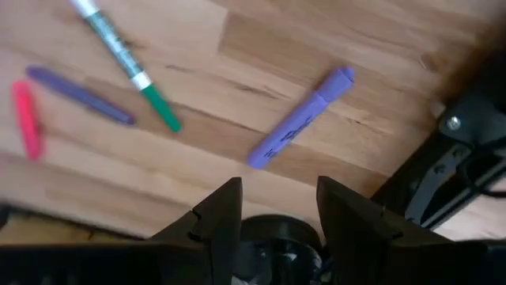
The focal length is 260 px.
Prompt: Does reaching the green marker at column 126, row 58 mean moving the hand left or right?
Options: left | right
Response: left

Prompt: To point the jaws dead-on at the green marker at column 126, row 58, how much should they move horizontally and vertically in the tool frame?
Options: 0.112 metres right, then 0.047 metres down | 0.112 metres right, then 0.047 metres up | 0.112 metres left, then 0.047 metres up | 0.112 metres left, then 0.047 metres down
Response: 0.112 metres left, then 0.047 metres up

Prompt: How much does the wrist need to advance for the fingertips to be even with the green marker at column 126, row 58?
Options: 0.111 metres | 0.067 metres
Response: 0.111 metres

